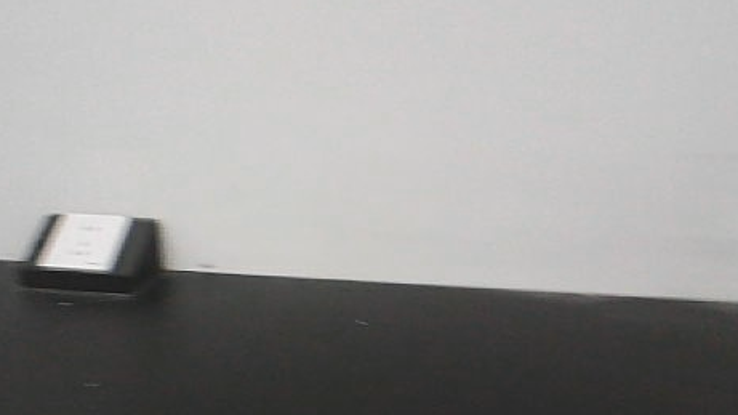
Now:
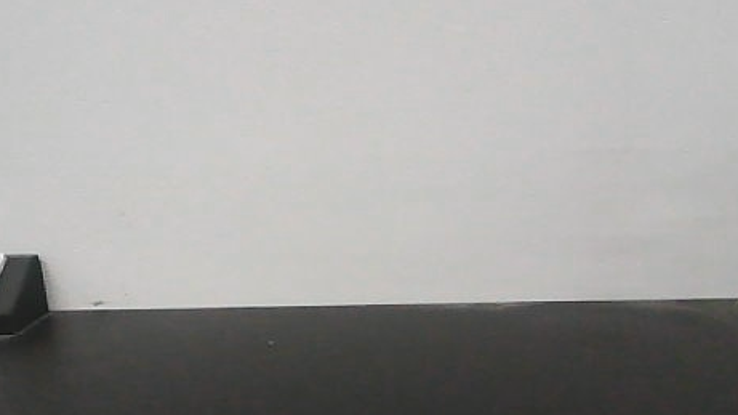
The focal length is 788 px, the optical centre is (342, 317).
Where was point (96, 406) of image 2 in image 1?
[205, 378]
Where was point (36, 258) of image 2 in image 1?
[154, 222]
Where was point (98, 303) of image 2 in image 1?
[208, 266]
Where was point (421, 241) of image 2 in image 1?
[514, 230]
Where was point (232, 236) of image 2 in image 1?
[333, 213]
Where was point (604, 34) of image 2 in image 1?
[720, 37]
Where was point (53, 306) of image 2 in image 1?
[167, 266]
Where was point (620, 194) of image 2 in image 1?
[720, 197]
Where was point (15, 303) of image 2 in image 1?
[136, 265]
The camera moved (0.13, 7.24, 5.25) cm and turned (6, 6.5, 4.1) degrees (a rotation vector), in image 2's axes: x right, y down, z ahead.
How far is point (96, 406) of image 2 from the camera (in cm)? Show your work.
Same point in image 1: (205, 378)
Lens distortion: small
With the camera's turn undone = (205, 378) rotated by (-6, -6.5, -4.1) degrees = (116, 478)
Shift in y = 478 - 406 = 72 px
Pixels from centre = 478 - 317 = 161 px
Depth = (focal length * move down - pixels from centre * move ahead) / shift = (788 * 7.24 - 161 * 5.25) / 72 = (5705.12 - 845.25) / 72 = 4859.87 / 72 = 67.5 cm
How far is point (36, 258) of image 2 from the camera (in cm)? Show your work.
Same point in image 1: (154, 222)
Lens distortion: small
With the camera's turn undone = (154, 222) rotated by (-6, -6.5, -4.1) degrees = (54, 320)
Shift in y = 320 - 258 = 62 px
Pixels from centre = 320 - 317 = 3 px
Depth = (focal length * move down - pixels from centre * move ahead) / shift = (788 * 7.24 - 3 * 5.25) / 62 = (5705.12 - 15.75) / 62 = 5689.37 / 62 = 91.8 cm
